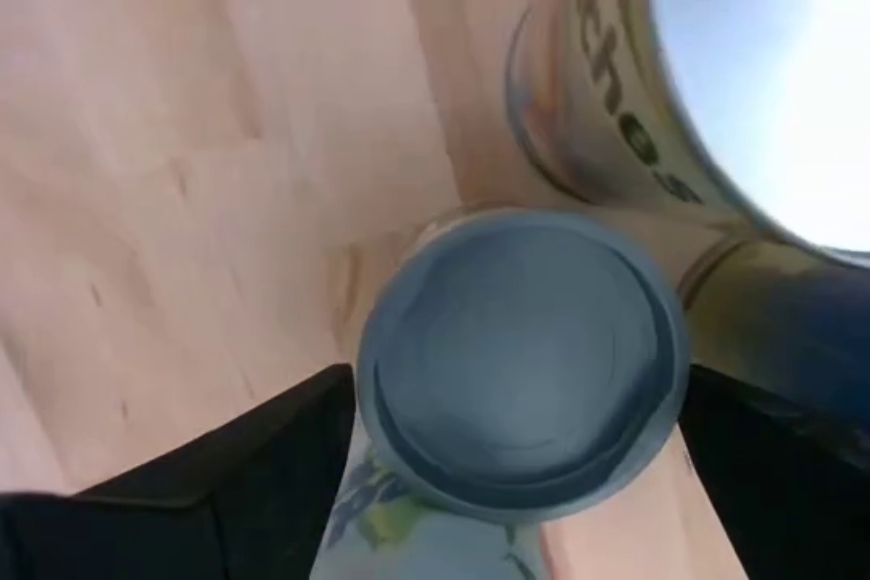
<question>Distance, please: fingertips to the short blue-grey-topped tin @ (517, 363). I need it in metres.</question>
<answer>0.008 m.</answer>
